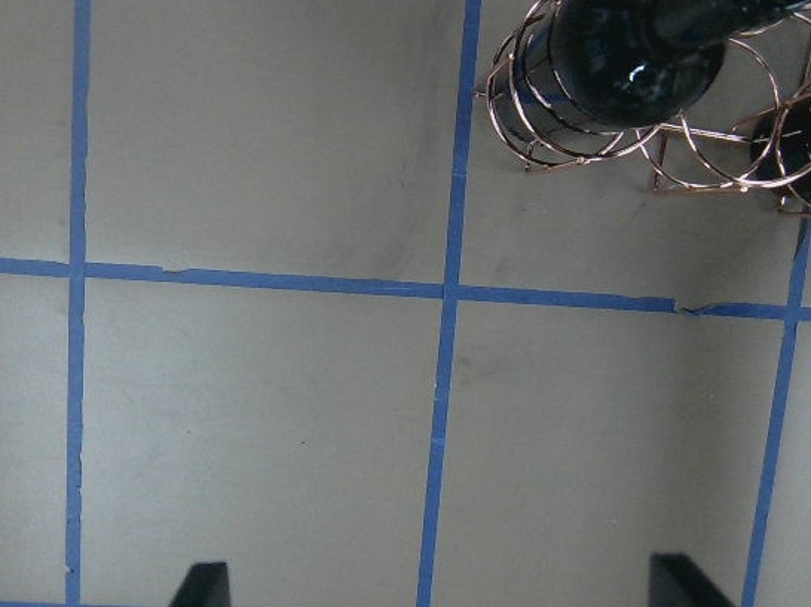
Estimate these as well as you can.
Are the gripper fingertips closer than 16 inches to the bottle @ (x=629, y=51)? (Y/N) Y
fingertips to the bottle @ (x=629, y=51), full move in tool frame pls right: 3.2 inches, up: 5.9 inches and forward: 4.5 inches
